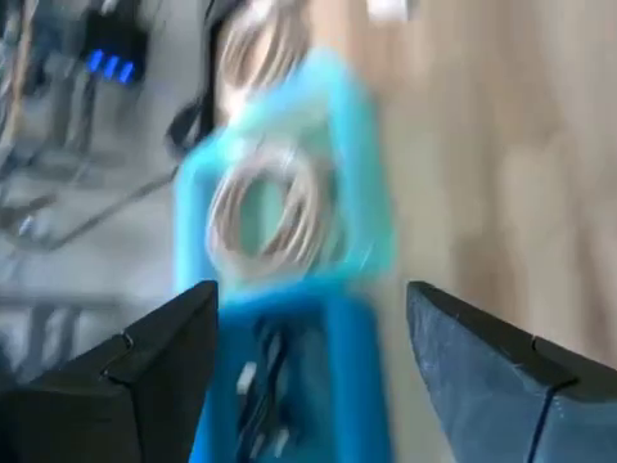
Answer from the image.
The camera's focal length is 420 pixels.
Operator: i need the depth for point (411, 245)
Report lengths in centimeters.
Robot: roughly 33.7 centimetres
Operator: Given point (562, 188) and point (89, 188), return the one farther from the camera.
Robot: point (89, 188)
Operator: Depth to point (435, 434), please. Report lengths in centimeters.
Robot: roughly 29.9 centimetres
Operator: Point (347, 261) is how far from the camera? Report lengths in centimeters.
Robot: roughly 30.2 centimetres
